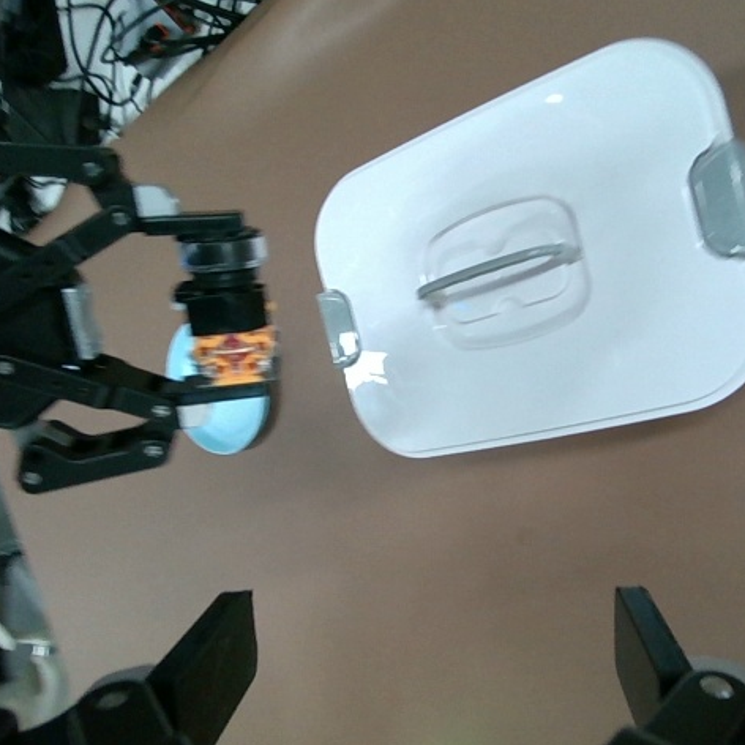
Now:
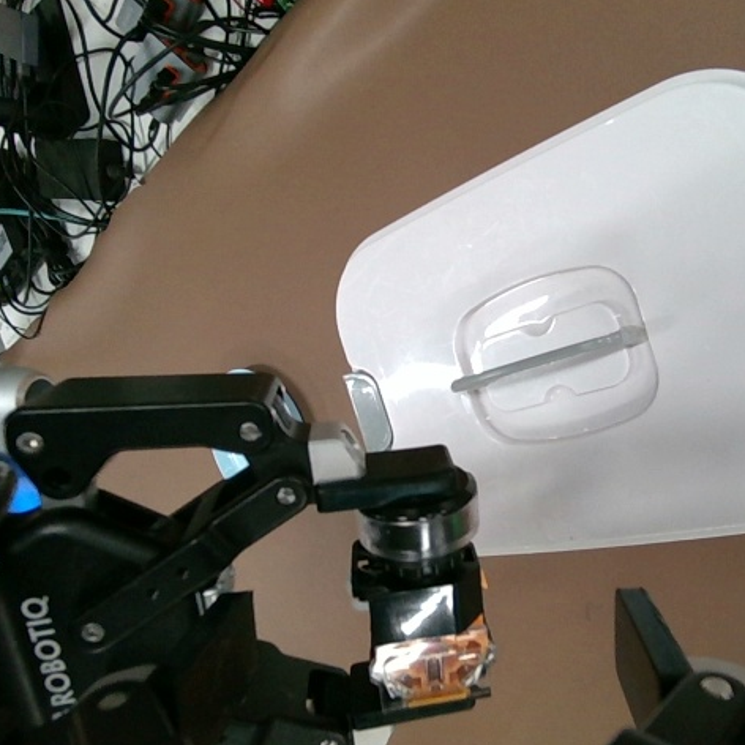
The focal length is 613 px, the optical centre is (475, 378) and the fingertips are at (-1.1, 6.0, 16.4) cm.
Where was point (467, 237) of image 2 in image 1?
[438, 172]
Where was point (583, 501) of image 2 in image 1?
[520, 399]
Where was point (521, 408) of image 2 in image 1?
[475, 319]
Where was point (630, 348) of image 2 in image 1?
[568, 264]
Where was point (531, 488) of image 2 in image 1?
[478, 390]
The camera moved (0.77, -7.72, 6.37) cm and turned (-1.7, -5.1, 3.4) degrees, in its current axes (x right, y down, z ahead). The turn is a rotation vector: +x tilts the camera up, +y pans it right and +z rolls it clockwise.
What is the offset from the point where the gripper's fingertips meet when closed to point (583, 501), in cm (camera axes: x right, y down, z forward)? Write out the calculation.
In image 1: (520, 399)
Lens distortion: small
Corrected for the turn = (520, 399) rotated by (1.7, 5.1, -3.4) degrees = (576, 377)
Parallax in y = 377 − 501 = -124 px
Pixels from centre = 377 − 378 = -1 px
Depth = (focal length × move down − pixels from centre × move ahead) ÷ parallax = (613 × (-7.72) − (-1) × 6.37) ÷ (-124) = (-4732.36 − (-6.37)) ÷ (-124) = -4725.99 ÷ (-124) = 38.1 cm
Right of the camera = (x − centre x) × depth ÷ focal length = (583 − 475) × 38.1 ÷ 613 = 6.7 cm
Down from the camera = (y − centre y) × depth ÷ focal length = (501 − 378) × 38.1 ÷ 613 = 7.6 cm
From the fingertips = (right, down, depth) − fingertips = (6.7, 7.6, 38.1) − (-1.1, 6.0, 16.4) = (7.8, 1.6, 21.7) cm
Between the fingers? no
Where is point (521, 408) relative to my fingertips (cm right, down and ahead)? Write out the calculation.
In image 1: (475, 319)
Lens distortion: small
Corrected for the turn = (475, 319) rotated by (1.7, 5.1, -3.4) degrees = (526, 299)
Parallax in y = 299 − 408 = -109 px
Pixels from centre = 299 − 378 = -79 px
Depth = (focal length × move down − pixels from centre × move ahead) ÷ parallax = (613 × (-7.72) − (-79) × 6.37) ÷ (-109) = (-4732.36 − (-503.23)) ÷ (-109) = -4229.13 ÷ (-109) = 38.8 cm
Right of the camera = (x − centre x) × depth ÷ focal length = (521 − 475) × 38.8 ÷ 613 = 2.9 cm
Down from the camera = (y − centre y) × depth ÷ focal length = (408 − 378) × 38.8 ÷ 613 = 1.9 cm
From the fingertips = (right, down, depth) − fingertips = (2.9, 1.9, 38.8) − (-1.1, 6.0, 16.4) = (4.0, -4.1, 22.4) cm
Between the fingers? no
